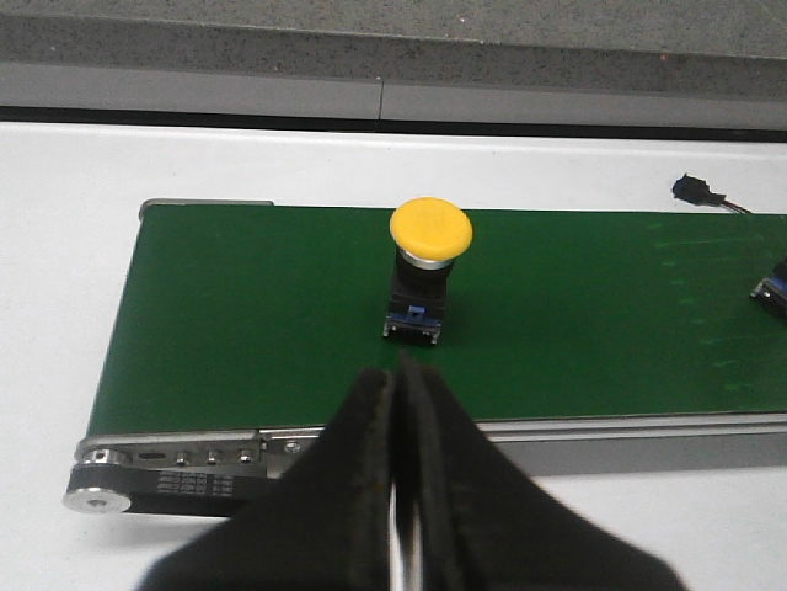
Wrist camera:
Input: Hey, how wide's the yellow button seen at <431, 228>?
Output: The span of the yellow button seen at <431, 228> from edge to edge is 38mm.
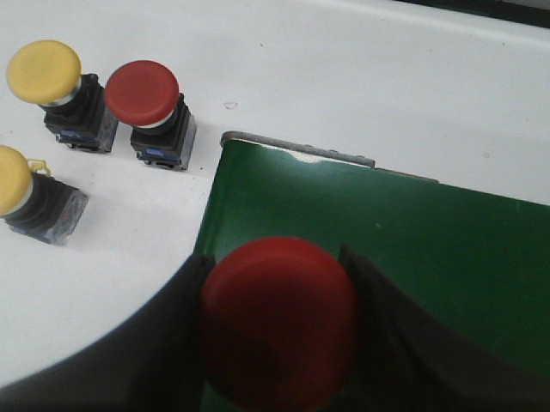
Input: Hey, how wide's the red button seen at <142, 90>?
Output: The span of the red button seen at <142, 90> from edge to edge is 38mm.
